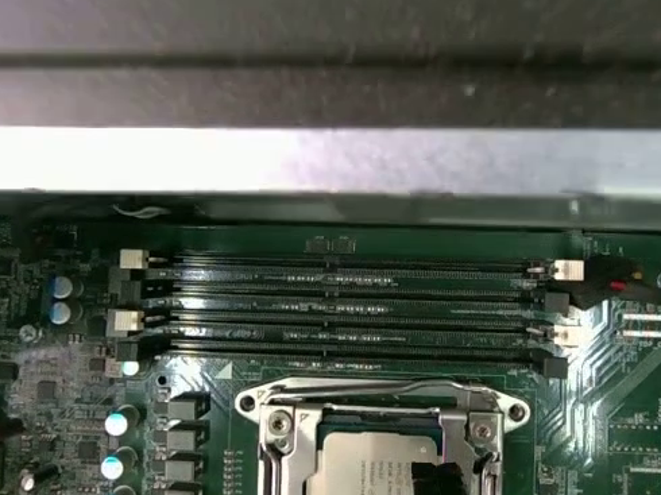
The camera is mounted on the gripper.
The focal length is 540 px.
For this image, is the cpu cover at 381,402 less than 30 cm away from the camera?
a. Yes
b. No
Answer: a.
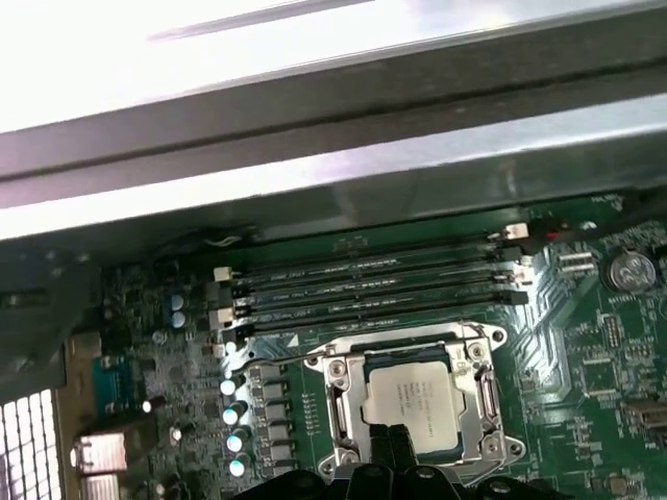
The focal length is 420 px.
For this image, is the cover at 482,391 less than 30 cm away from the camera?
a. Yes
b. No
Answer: a.
